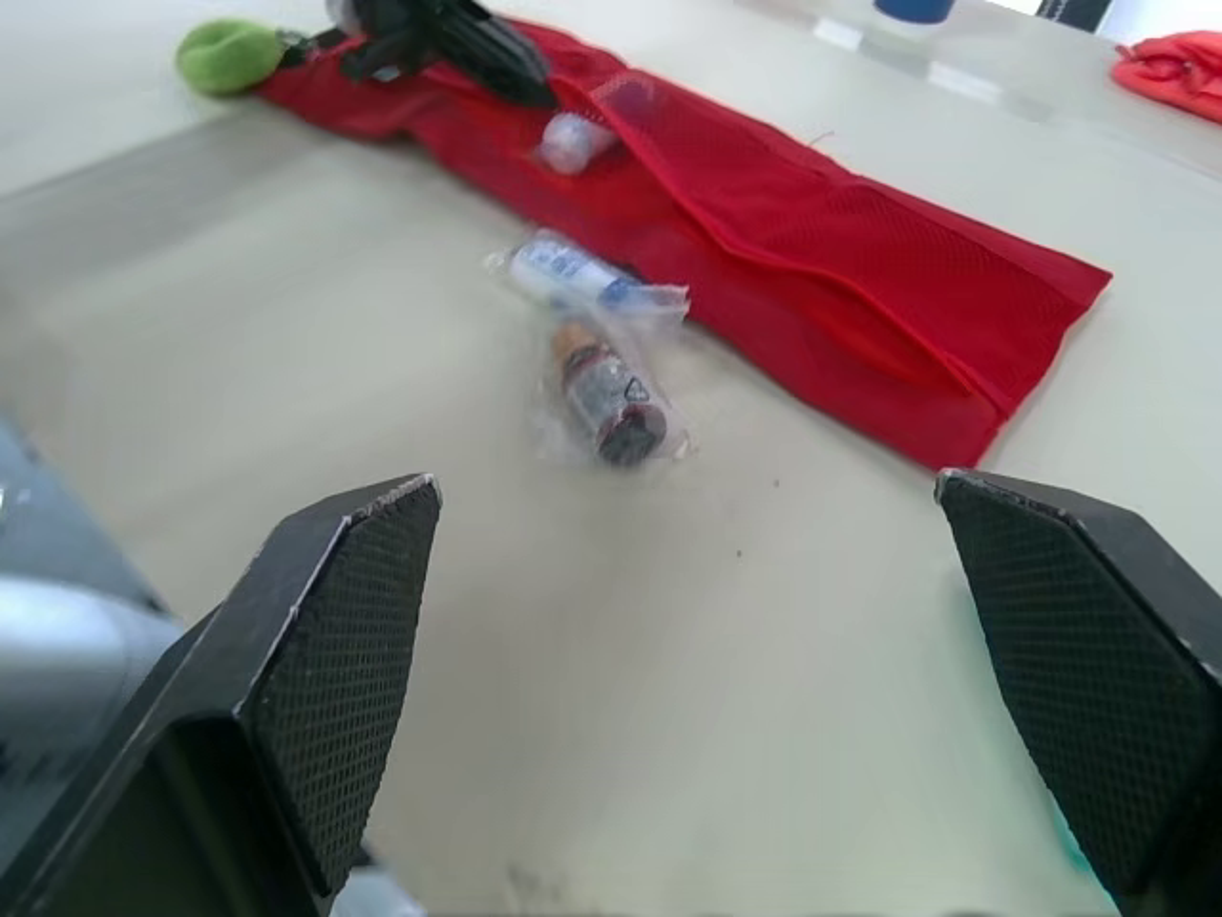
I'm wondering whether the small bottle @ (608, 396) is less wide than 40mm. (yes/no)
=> Yes.
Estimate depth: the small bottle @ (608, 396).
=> Around 0.274m.
